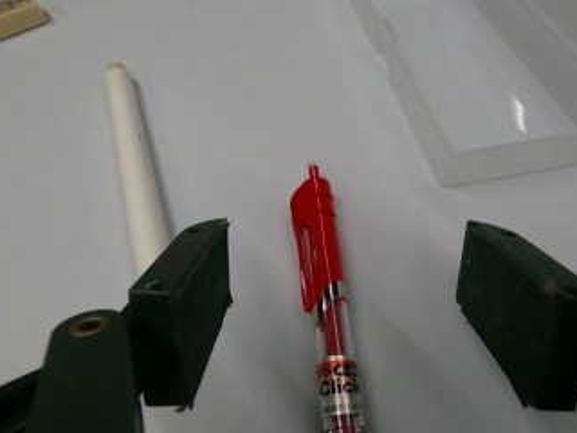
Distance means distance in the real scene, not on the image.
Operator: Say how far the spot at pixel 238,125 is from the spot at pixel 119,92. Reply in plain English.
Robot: Roughly 0.061 m in a straight line.
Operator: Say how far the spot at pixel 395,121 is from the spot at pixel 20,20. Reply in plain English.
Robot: Roughly 0.241 m in a straight line.
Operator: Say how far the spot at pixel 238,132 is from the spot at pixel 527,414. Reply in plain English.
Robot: Roughly 0.149 m in a straight line.
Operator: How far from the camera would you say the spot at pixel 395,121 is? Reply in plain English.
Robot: Approximately 0.175 m.
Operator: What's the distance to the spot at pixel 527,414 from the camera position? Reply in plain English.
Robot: 0.105 m or so.
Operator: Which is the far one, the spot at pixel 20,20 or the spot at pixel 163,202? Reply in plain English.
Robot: That's the spot at pixel 20,20.
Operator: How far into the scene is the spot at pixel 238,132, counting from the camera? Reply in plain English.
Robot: Looks like 0.181 m.
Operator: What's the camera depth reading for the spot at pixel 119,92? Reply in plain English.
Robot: The depth is 0.192 m.
